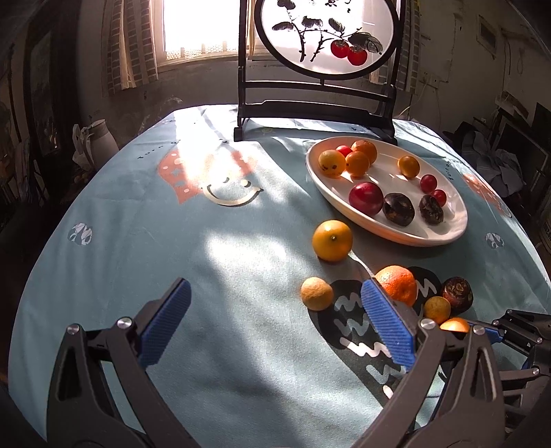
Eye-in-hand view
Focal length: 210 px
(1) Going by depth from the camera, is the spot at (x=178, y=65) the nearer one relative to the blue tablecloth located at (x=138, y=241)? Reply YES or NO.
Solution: NO.
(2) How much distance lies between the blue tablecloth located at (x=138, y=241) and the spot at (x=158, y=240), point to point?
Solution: About 2.5 cm.
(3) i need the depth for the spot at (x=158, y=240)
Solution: About 19.7 cm.
